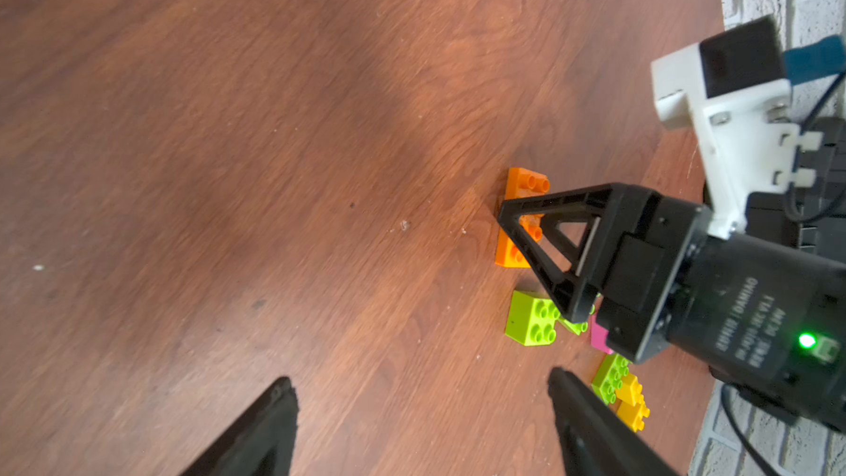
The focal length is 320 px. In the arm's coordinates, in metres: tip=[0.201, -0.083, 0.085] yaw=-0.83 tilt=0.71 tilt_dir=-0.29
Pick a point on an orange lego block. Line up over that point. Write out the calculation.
Orange lego block: pixel (526, 184)
Going straight down, the gripper lands at: (334, 295)
Offset right in the image ≈ 0.131 m
Offset up in the image ≈ 0.047 m
Image right, in the arm's axes = (cos(yaw), sin(yaw)) = (cos(-0.83), sin(-0.83)) = (0.675, -0.738)
Image up, in the arm's axes = (-sin(yaw), cos(yaw)) = (0.738, 0.675)
Move = offset right × image right + offset up × image up = 0.131 × (0.675, -0.738) + 0.047 × (0.738, 0.675) = (0.123, -0.065) m
Goal = tip + move = (0.201, -0.083) + (0.123, -0.065) = (0.324, -0.148) m
Length of the move = √(0.123² + (-0.065)²) = 0.139 m
Lined up to begin with (within 0.02 m)? 0.139 ≥ 0.02, so no
